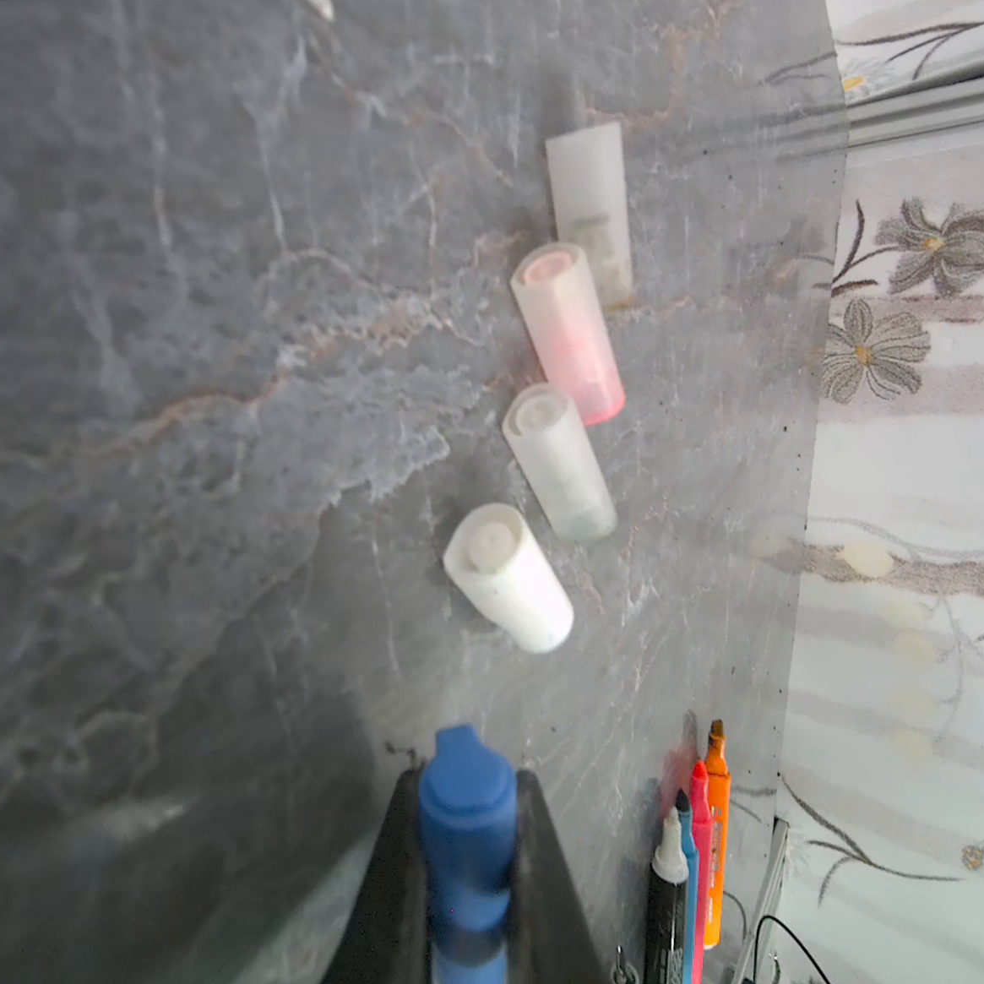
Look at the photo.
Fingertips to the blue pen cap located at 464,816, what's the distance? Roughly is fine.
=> 3cm
